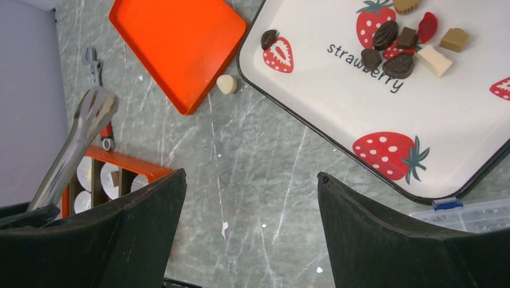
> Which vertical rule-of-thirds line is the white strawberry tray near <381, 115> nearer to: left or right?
right
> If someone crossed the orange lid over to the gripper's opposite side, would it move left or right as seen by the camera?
right
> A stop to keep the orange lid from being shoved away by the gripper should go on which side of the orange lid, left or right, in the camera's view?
left
